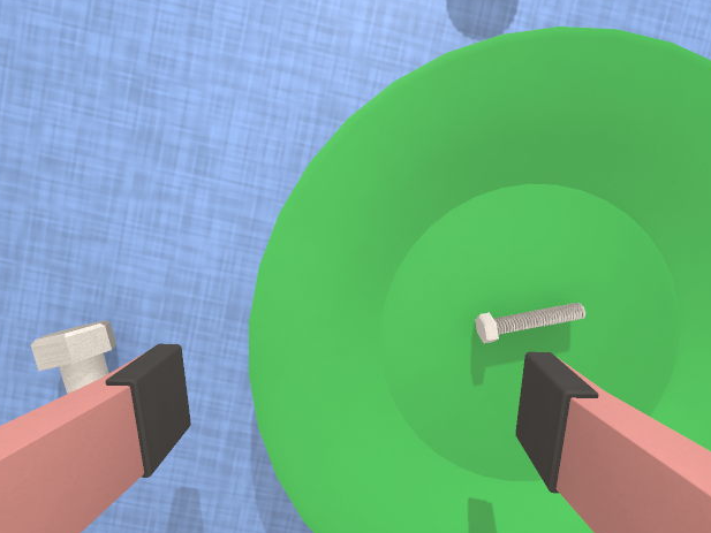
In three-dimensional space, how far apart are the spot at (x=326, y=80) and the plate seen at (x=500, y=233) in cm? Number only.
8.3
Give me the depth of the bolt seen at (x=526, y=320). Give it in cm. Number only.
10.9
distance from the bolt seen at (x=526, y=320) to the spot at (x=671, y=297) in cm? Number only.
5.9
For this image, determine the depth of the spot at (x=30, y=56). Give it in cm. Number only.
11.0
Tell me the distance from the viewpoint to the plate seen at (x=500, y=233). Give it in cm. Number only.
11.3
Distance of the spot at (x=198, y=75) relative to the spot at (x=325, y=120) in cm? Number only.
4.7
What's the camera depth reading for the spot at (x=326, y=80) in cm? Number only.
11.2
Camera-to-spot at (x=153, y=108) range in cm? Number only.
11.2
